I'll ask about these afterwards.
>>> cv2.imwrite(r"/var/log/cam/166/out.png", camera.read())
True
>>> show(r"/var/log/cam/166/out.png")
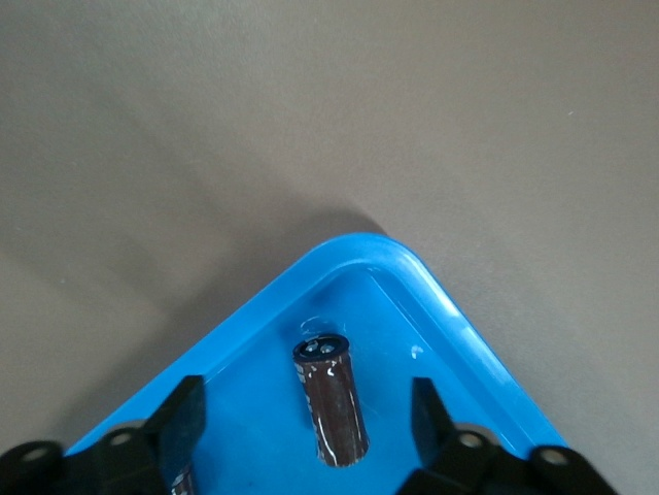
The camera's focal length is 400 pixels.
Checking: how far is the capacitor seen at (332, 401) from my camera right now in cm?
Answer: 19.2 cm
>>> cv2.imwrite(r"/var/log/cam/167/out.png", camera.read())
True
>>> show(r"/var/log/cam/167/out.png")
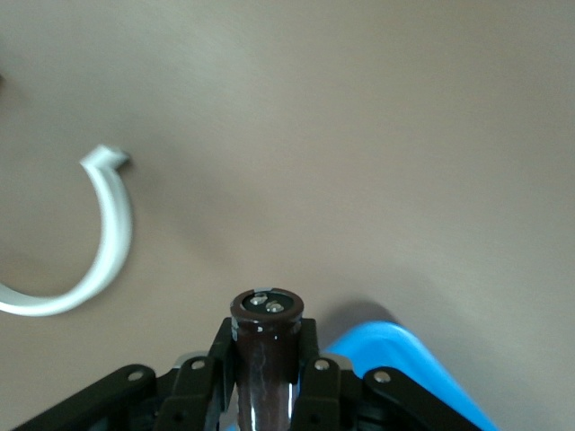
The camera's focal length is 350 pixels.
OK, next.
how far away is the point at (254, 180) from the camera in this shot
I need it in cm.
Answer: 30.2 cm
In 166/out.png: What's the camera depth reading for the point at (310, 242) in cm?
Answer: 20.7 cm
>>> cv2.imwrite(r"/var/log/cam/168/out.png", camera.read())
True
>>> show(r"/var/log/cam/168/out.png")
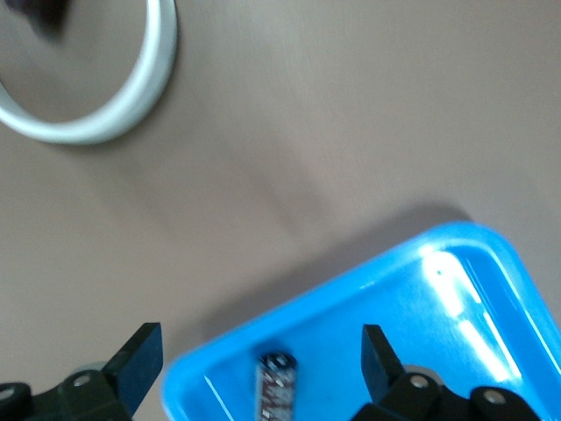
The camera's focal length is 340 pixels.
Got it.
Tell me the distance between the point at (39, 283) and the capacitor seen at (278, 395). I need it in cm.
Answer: 21.9 cm
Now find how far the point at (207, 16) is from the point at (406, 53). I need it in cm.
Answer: 13.9 cm
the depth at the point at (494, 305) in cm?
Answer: 22.7 cm
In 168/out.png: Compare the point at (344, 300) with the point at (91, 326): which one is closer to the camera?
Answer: the point at (344, 300)
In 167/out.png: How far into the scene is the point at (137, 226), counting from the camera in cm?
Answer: 31.1 cm
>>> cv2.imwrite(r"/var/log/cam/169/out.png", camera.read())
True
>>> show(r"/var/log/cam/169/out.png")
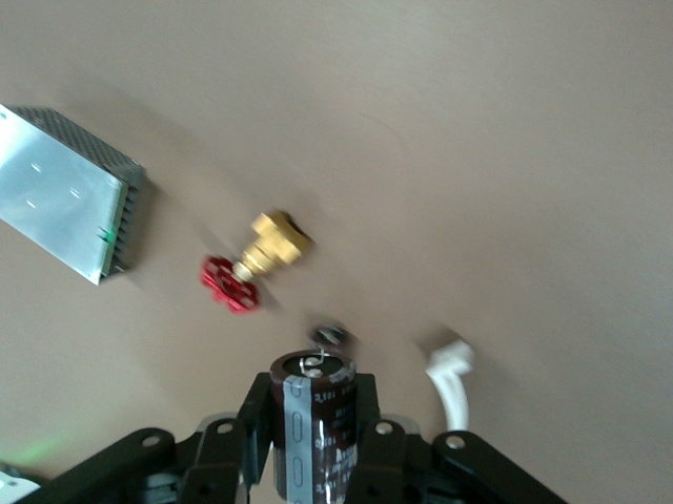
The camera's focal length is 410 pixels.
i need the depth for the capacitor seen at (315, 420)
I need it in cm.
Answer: 13.3 cm
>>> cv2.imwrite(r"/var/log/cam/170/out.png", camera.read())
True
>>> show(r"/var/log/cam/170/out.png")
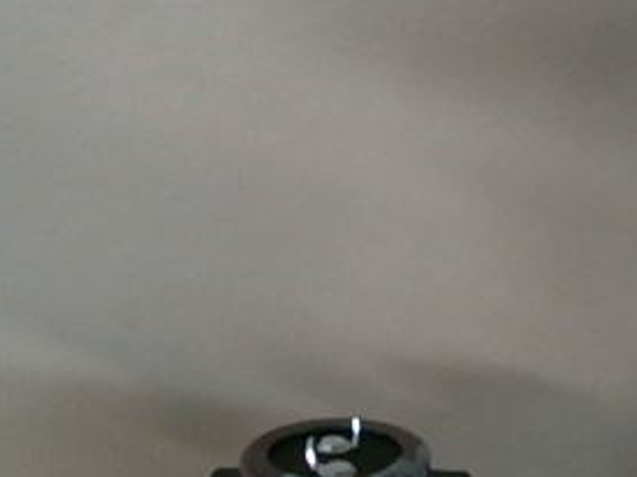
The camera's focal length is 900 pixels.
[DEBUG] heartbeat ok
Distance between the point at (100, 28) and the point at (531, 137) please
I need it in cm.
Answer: 8.8 cm
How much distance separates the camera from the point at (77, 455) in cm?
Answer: 22.5 cm
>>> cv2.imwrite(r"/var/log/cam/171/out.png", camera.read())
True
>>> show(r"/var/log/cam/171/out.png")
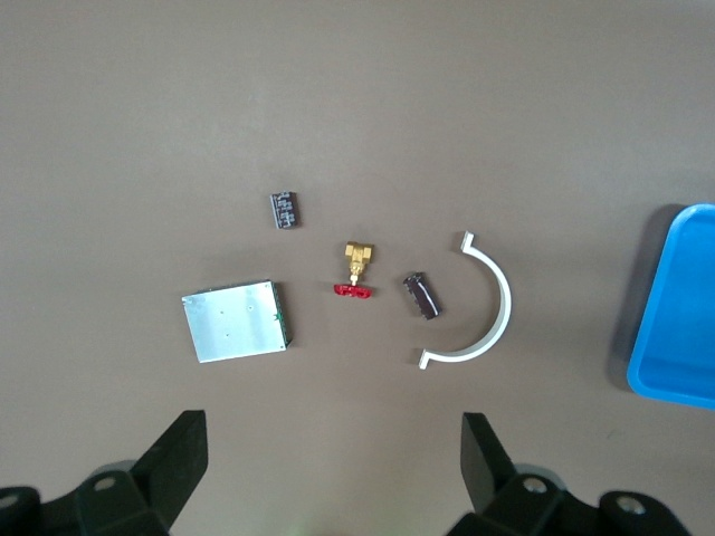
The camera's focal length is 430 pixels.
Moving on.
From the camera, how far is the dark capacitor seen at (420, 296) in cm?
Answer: 58.4 cm
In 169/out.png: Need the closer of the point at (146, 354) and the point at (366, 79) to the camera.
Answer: the point at (366, 79)
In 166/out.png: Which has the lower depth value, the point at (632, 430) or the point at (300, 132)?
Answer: the point at (300, 132)
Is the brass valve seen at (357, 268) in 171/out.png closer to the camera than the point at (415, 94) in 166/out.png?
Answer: no
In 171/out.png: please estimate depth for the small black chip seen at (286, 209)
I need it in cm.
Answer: 57.8 cm
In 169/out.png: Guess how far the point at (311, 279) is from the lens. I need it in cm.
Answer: 30.8 cm
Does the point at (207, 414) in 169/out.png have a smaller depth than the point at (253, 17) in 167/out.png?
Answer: no
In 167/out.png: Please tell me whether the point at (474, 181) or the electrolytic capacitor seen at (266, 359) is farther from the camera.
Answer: the point at (474, 181)
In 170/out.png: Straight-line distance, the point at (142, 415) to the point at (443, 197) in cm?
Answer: 9.1 cm
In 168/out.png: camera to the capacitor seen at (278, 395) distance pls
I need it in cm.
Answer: 23.6 cm
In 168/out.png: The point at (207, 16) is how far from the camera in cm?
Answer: 23.6 cm
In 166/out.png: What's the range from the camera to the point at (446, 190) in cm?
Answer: 20.4 cm
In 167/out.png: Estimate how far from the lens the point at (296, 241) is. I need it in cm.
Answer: 30.6 cm
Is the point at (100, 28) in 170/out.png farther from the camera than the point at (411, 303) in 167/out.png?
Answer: no
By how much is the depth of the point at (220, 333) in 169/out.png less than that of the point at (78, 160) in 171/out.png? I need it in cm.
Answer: 25.5 cm
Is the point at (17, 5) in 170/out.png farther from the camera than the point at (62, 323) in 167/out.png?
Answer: no
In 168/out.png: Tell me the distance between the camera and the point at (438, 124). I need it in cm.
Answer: 22.4 cm
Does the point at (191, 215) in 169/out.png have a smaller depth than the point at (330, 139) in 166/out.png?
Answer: no
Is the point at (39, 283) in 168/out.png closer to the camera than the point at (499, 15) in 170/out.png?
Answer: no
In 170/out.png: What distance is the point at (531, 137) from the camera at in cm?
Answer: 16.6 cm
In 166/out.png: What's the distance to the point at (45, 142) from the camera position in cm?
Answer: 19.0 cm
